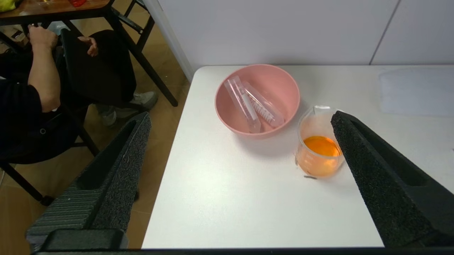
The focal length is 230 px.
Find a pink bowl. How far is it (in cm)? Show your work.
Location: (271, 80)
Edge pixels: (226, 126), (288, 74)
Size in pixels = sqrt((288 - 226)^2 + (126 - 74)^2) = 81 px
Actual size ≈ 14.8 cm
Distance from the camera = focal length * actual size / size in pixels = 230 * 14.8 / 81 = 42.0 cm
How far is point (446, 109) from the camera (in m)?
0.393
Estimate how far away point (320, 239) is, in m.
0.353
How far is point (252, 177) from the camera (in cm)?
42.5
